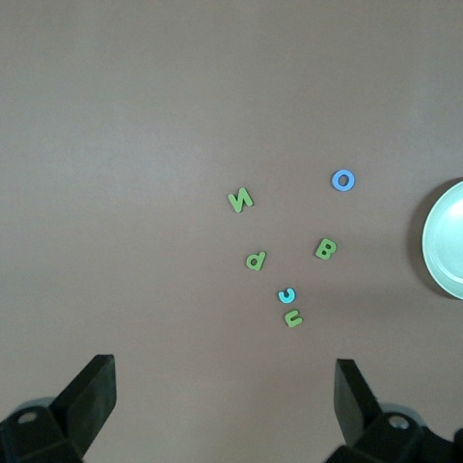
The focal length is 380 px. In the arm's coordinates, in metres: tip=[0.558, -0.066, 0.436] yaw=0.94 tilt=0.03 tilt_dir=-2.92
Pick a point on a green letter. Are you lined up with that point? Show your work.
Green letter: at (242, 198)
Spot straight below the gripper: (248, 255)
Gap right in the picture ≈ -0.009 m
Gap up in the picture ≈ 0.092 m
Picture right, in the arm's axes = (cos(yaw), sin(yaw)) = (cos(0.94), sin(0.94)) = (0.590, 0.808)
Picture up, in the arm's axes = (-sin(yaw), cos(yaw)) = (-0.808, 0.590)
Move = gap right * picture right + gap up * picture up = -0.009 * (0.590, 0.808) + 0.092 * (-0.808, 0.590) = (-0.080, 0.047) m
Goal = tip + move = (0.558, -0.066) + (-0.080, 0.047) = (0.478, -0.019) m
Length of the move = sqrt((-0.080)^2 + 0.047^2) = 0.093 m
Lined up (within 0.02 m)? 0.093 >= 0.02, so no
